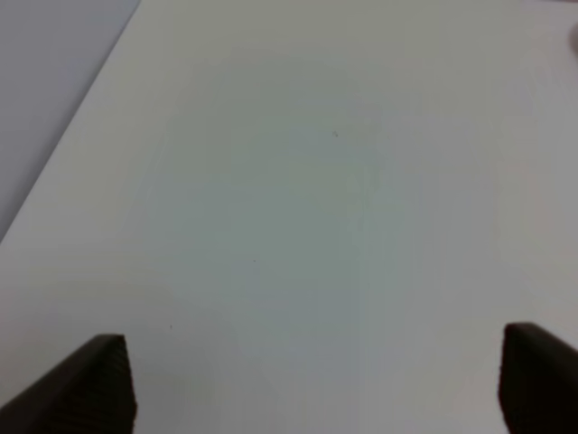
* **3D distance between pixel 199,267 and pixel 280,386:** 8.2 cm
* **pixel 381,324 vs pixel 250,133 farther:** pixel 250,133
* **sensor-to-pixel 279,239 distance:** 32.8 cm
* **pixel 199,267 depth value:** 31.7 cm
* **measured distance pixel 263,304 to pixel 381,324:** 6.6 cm
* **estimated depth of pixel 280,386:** 28.1 cm
